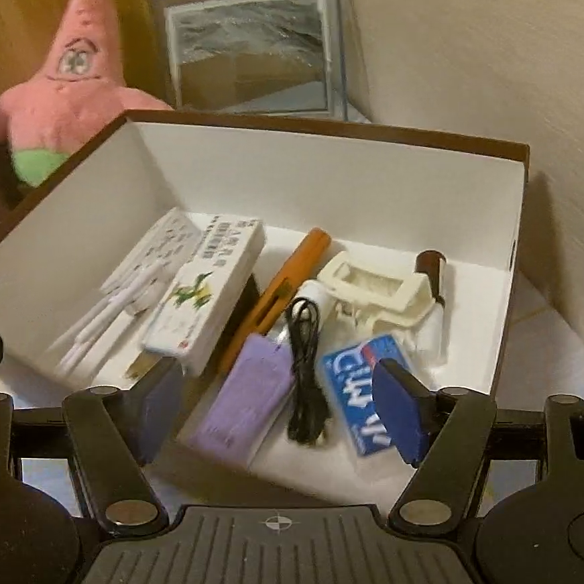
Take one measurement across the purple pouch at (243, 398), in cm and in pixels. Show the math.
True span ~ 3.9 cm
Edges: (222, 385), (275, 418)
Span in the image = sqrt((275 - 222)**2 + (418 - 385)**2) = 62 px
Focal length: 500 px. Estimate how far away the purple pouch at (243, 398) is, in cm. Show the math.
Distance from the camera = focal length * true span / span in the image = 500 * 3.9 / 62 = 31.5 cm
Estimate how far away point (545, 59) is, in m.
0.265
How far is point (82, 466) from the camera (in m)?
0.068
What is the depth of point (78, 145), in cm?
47.5
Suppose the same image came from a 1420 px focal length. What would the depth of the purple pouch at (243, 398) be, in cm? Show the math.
Distance from the camera = focal length * true span / span in the image = 1420 * 3.9 / 62 = 89.3 cm
